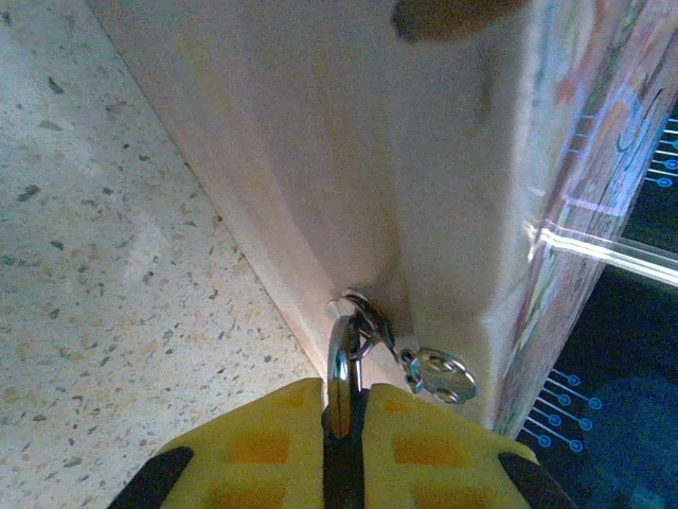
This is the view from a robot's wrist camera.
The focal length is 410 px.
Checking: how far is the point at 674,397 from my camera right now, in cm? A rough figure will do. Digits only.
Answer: 61
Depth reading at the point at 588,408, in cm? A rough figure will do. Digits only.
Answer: 64
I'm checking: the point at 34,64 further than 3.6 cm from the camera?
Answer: Yes.
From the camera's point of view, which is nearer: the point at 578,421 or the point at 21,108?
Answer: point at 21,108
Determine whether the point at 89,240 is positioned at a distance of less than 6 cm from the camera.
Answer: No.
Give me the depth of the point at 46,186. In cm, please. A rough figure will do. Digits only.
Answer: 8
